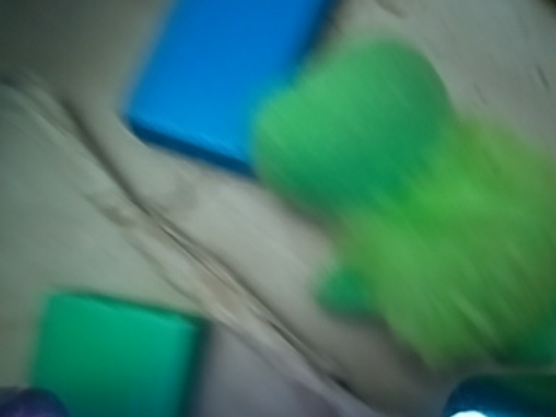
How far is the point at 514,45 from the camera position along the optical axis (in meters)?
0.125

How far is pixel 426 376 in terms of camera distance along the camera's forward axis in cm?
10.6

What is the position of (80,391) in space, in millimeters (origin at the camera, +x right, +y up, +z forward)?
(-40, -37, 91)

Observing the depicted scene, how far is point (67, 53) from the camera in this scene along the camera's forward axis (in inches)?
4.82

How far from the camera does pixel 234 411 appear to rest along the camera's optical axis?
0.341 feet

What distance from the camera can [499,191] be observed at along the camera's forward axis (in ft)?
0.270

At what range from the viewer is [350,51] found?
0.302 ft

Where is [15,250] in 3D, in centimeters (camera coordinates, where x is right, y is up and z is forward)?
(-6.2, -0.9, 10.9)

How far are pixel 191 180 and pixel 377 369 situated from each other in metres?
0.062

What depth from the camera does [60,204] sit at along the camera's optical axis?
0.365 ft

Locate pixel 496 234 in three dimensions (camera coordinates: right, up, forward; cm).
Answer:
(3.6, -0.4, 8.1)

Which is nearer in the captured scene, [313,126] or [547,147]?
[313,126]

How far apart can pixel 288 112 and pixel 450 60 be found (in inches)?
2.35

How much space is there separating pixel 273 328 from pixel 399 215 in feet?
0.130

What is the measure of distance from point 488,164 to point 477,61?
0.173 feet

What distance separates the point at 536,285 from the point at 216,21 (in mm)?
83

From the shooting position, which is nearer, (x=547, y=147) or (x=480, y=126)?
(x=480, y=126)

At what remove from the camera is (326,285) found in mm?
98

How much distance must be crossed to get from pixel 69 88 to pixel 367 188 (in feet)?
0.268

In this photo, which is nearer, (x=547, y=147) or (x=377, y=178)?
(x=377, y=178)

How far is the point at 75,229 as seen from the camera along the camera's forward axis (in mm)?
111
